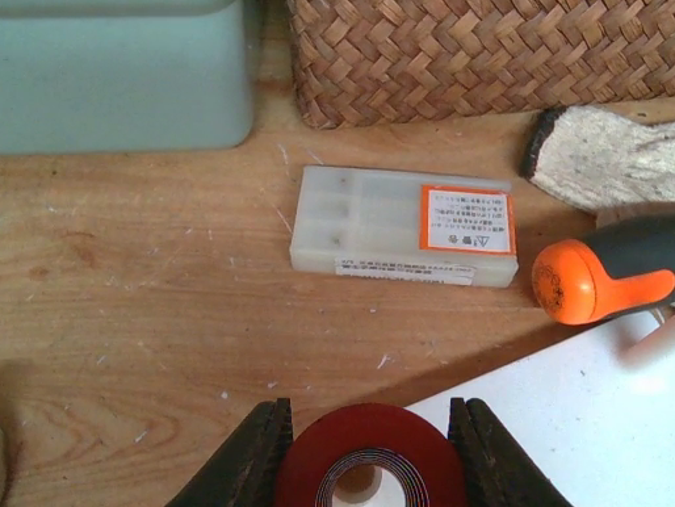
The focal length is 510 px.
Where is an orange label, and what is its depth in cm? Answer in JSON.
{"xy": [468, 221], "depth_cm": 22.7}
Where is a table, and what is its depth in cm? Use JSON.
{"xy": [112, 305], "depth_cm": 21.8}
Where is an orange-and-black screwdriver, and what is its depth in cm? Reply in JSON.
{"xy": [649, 271], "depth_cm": 19.1}
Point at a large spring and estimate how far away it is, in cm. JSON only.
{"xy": [372, 434], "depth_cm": 8.6}
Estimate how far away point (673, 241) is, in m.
0.20
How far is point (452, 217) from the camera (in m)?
0.23
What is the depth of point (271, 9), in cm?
31.7
